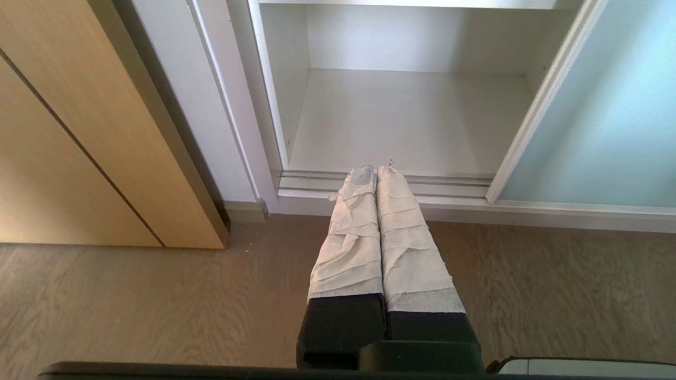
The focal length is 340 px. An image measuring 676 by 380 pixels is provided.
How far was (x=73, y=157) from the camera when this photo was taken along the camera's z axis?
551mm

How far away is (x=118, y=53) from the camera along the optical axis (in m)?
0.400

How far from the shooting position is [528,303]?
0.762 metres

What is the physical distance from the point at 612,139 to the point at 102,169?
3.095 ft

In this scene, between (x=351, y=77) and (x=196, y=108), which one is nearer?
(x=196, y=108)

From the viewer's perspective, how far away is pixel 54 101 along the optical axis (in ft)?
1.509

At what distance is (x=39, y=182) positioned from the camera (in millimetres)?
614

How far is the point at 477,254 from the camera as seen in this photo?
0.837m

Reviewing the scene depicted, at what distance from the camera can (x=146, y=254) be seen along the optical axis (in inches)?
32.12

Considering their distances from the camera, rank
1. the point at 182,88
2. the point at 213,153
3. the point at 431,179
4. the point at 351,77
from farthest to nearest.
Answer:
the point at 351,77 > the point at 431,179 > the point at 213,153 > the point at 182,88

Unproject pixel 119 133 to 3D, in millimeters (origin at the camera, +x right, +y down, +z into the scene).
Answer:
(-324, -88, 503)

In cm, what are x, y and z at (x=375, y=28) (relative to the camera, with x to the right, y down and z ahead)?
(11.1, -51.9, 108.0)

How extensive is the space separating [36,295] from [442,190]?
98.6 cm

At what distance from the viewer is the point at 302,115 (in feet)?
3.412

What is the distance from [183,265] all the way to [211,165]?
0.839 feet

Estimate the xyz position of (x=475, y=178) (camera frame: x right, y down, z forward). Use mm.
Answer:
(351, -40, 892)

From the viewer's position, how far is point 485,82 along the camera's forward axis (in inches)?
45.31

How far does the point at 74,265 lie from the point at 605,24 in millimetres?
1145

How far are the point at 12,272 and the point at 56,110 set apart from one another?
0.603 metres

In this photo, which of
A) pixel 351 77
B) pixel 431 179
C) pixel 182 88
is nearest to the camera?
pixel 182 88

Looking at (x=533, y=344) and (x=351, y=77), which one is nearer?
(x=533, y=344)
